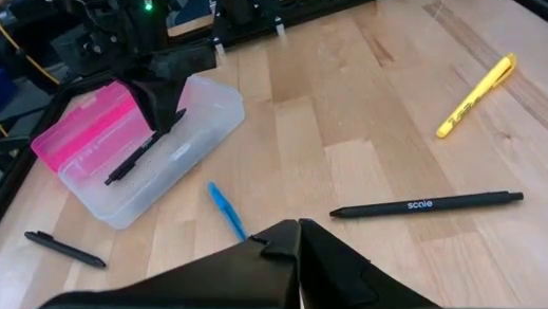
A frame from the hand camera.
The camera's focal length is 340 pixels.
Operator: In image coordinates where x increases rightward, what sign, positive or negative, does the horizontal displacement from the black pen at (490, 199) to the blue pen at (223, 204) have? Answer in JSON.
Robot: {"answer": "negative"}
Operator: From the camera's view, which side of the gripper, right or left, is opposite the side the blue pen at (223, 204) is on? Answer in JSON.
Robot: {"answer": "right"}
